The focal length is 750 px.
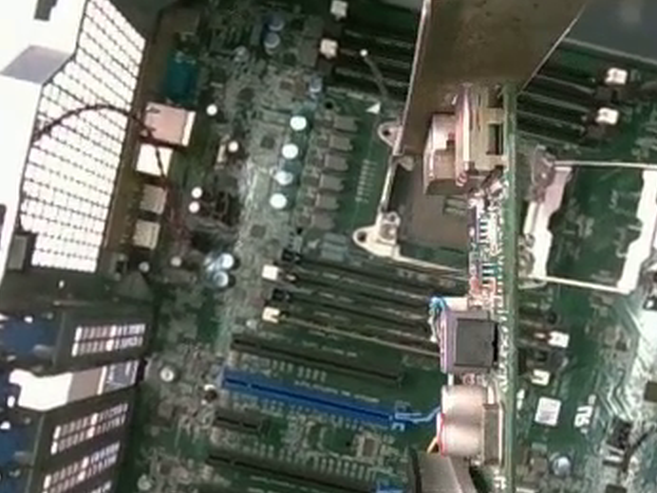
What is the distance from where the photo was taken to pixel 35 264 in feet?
1.002

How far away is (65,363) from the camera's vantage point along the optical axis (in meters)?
0.300

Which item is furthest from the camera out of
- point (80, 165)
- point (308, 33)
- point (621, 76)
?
point (308, 33)

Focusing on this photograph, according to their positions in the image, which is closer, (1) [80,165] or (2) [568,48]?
(1) [80,165]

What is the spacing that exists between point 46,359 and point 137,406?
11.3 centimetres

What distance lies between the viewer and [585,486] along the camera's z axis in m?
0.370

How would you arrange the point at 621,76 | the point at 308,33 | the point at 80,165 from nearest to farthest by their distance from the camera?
the point at 80,165, the point at 621,76, the point at 308,33

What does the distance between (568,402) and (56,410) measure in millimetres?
244

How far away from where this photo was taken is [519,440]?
37.5 centimetres

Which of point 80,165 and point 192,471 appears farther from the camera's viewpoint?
point 192,471

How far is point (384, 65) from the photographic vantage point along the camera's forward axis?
396 millimetres

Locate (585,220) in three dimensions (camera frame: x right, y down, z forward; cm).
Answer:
(13.4, -1.4, 38.2)

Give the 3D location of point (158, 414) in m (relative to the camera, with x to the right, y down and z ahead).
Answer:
(-0.088, 0.088, 0.395)

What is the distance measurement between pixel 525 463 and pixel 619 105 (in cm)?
19.1

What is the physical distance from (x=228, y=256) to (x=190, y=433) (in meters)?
0.095

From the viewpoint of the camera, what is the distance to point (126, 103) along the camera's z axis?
36.3 centimetres

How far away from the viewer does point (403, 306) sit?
385 millimetres

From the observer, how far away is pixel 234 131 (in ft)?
1.320

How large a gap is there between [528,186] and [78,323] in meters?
0.224

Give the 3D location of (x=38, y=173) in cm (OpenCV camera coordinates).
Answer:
(-10.7, -2.6, 29.4)

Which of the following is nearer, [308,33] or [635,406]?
[635,406]

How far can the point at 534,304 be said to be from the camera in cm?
38.0

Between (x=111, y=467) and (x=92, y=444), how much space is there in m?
0.039
